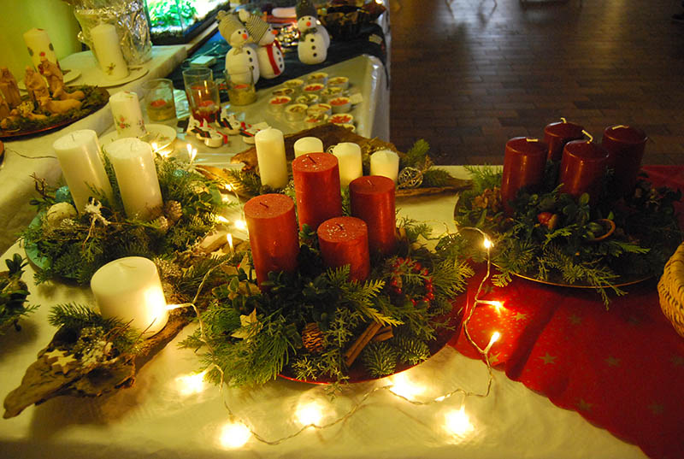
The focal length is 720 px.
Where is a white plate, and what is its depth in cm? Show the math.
Pixel: (156, 138)
Opposite edges: (100, 138), (175, 134)
Size in the image = sqrt((175 - 100)^2 + (138 - 134)^2) = 75 px
Physical size ≈ 16.5 cm
Distance = focal length * physical size / size in the image = 720 * 16.5 / 75 = 158.4 cm
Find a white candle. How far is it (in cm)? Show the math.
Pixel: (82, 166)
Opposite edges: (73, 132), (87, 203)
Size in the image = sqrt((87 - 73)^2 + (203 - 132)^2) = 72 px
Physical size ≈ 11.0 cm
Distance = focal length * physical size / size in the image = 720 * 11.0 / 72 = 110.0 cm
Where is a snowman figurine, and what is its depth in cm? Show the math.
Pixel: (238, 46)
Opposite edges: (224, 11), (255, 83)
Size in the image = sqrt((255 - 224)^2 + (83 - 11)^2) = 78 px
Physical size ≈ 20.8 cm
Distance = focal length * physical size / size in the image = 720 * 20.8 / 78 = 192.0 cm
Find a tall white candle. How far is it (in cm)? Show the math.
Pixel: (136, 177)
Opposite edges: (124, 138), (149, 219)
Size in the image = sqrt((149 - 124)^2 + (219 - 138)^2) = 85 px
Physical size ≈ 12.8 cm
Distance = focal length * physical size / size in the image = 720 * 12.8 / 85 = 108.4 cm
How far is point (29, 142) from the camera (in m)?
1.541
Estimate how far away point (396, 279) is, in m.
0.944
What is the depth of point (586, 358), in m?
0.934
